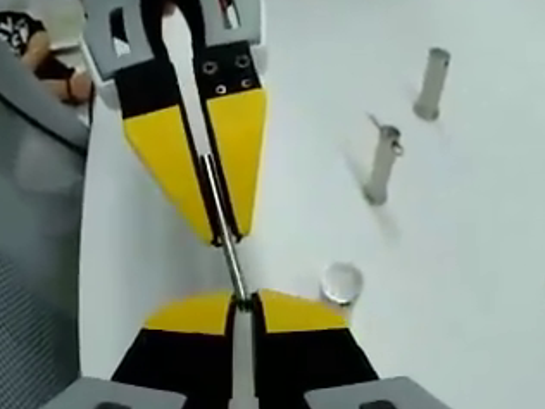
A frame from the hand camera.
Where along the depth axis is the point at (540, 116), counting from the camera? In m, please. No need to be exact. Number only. 0.31
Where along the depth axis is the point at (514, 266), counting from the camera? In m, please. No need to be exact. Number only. 0.22
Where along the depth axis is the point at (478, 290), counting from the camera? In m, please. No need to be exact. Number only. 0.21
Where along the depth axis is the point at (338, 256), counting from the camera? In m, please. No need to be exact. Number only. 0.24
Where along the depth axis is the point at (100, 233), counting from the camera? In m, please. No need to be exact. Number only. 0.25
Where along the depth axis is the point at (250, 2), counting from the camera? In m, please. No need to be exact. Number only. 0.13
